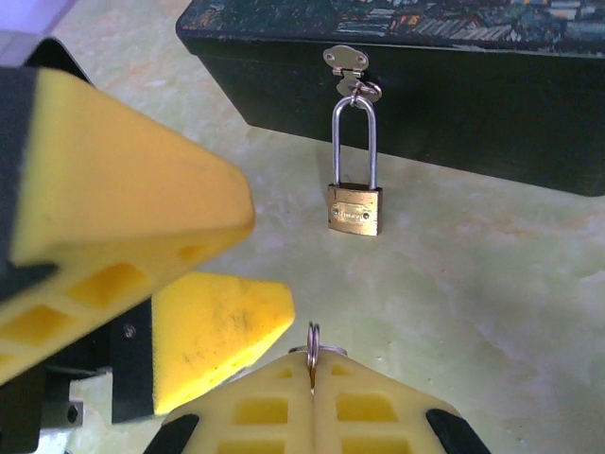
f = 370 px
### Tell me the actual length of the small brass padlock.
7.1cm

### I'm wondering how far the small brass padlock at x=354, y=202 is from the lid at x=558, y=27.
11.0cm

